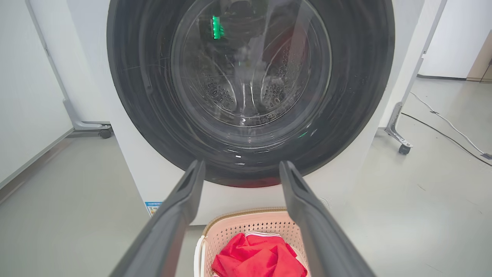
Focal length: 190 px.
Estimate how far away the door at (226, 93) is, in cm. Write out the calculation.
Actual size ≈ 44.8 cm
Opposite edges: (118, 93), (382, 93)
Size in pixels = 382 - 118 = 264 px
Depth = focal length * actual size / size in pixels = 190 * 44.8 / 264 = 32.2 cm
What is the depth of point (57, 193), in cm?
66.8
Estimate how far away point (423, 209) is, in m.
0.65
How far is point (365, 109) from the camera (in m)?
0.33
